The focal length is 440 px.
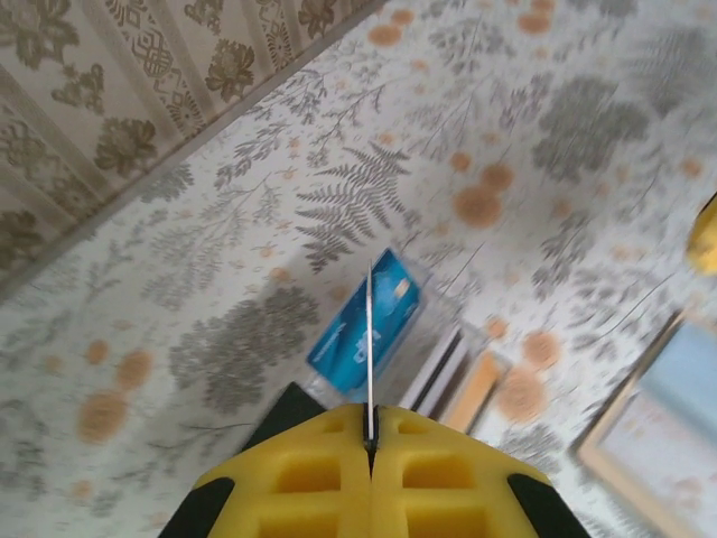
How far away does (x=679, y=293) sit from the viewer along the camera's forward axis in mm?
362

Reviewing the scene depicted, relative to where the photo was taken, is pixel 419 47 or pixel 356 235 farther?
pixel 419 47

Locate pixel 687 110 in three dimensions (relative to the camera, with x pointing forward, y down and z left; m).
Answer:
(0.451, -0.166, -0.339)

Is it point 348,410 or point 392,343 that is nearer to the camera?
point 348,410

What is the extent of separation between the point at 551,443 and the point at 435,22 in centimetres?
48.6

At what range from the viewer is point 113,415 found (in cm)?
34.2

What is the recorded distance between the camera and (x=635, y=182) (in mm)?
414

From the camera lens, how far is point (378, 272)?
0.27 metres

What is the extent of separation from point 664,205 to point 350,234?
294mm

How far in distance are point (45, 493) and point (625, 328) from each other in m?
0.46

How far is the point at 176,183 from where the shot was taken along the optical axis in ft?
1.45

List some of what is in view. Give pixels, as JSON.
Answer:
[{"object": "thin card", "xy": [369, 337]}]

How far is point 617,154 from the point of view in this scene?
43.0 centimetres

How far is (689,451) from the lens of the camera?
0.30 m

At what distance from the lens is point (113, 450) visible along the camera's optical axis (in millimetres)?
330

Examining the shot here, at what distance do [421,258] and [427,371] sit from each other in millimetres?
140

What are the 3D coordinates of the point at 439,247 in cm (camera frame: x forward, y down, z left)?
(39.4, -2.0, -7.0)

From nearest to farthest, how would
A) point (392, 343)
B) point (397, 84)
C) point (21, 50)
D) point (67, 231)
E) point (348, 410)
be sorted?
point (348, 410), point (392, 343), point (21, 50), point (67, 231), point (397, 84)
